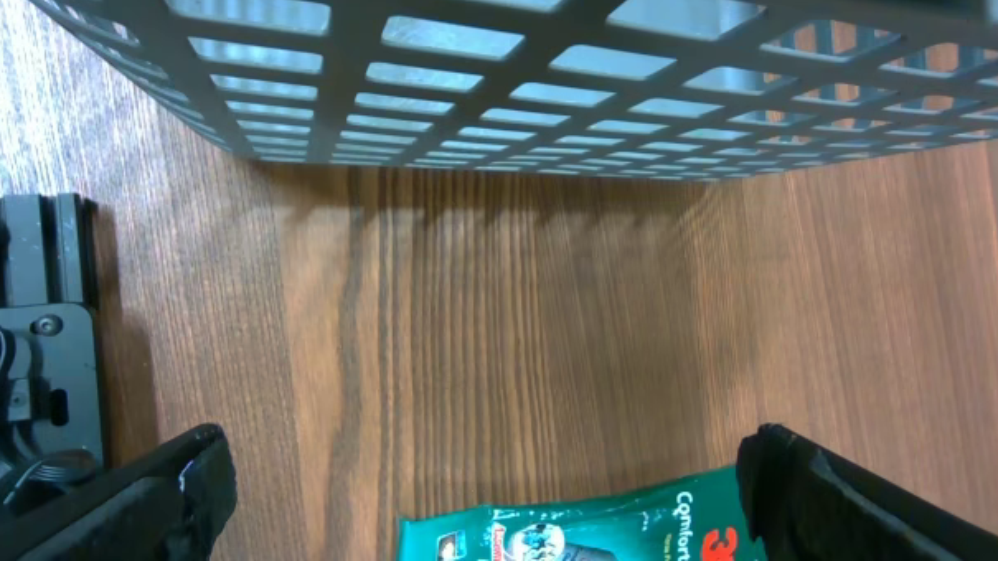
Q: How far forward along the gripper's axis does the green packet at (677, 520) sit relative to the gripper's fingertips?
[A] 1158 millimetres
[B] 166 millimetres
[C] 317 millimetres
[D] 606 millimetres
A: [B] 166 millimetres
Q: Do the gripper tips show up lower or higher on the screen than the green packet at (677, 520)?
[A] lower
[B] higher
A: [B] higher
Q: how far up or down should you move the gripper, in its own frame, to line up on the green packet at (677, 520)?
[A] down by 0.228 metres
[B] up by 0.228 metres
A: [A] down by 0.228 metres
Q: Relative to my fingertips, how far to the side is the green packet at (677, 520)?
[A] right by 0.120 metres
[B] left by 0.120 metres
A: [A] right by 0.120 metres
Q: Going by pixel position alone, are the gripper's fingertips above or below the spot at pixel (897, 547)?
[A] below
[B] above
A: [B] above
